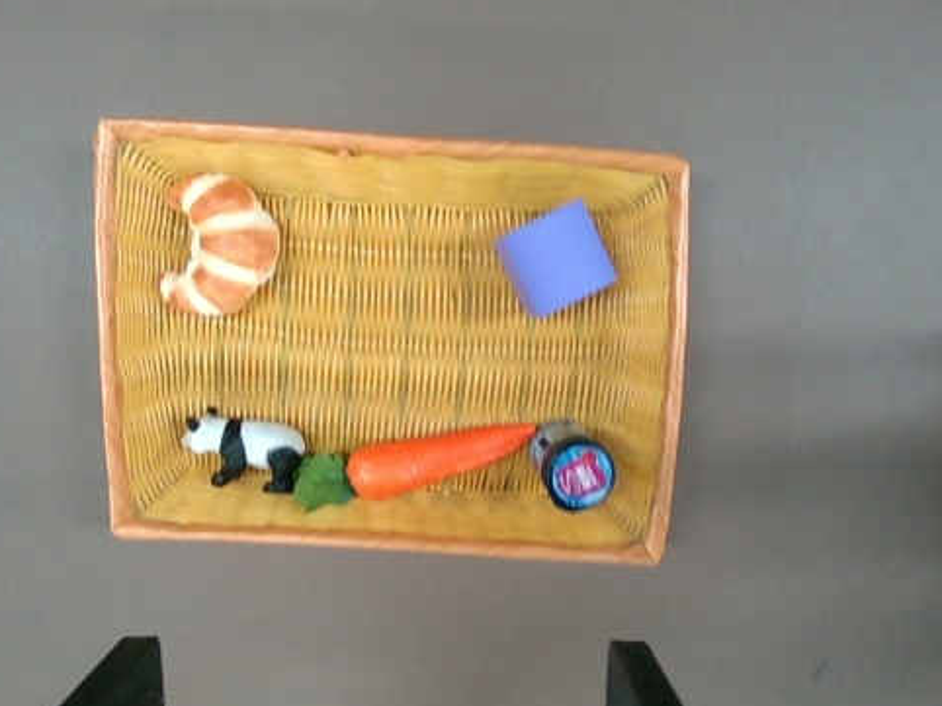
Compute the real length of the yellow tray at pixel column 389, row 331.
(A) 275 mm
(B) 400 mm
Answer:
B
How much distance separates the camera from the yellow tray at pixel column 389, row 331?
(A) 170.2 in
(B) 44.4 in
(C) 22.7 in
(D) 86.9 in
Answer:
C
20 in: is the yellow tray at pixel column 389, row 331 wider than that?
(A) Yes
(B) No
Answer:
B
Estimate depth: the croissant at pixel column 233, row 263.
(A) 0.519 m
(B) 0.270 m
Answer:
A
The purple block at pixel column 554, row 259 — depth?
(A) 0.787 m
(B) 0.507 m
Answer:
B
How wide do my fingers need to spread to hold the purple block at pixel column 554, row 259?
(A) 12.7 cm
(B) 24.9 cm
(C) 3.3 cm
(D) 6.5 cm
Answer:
D
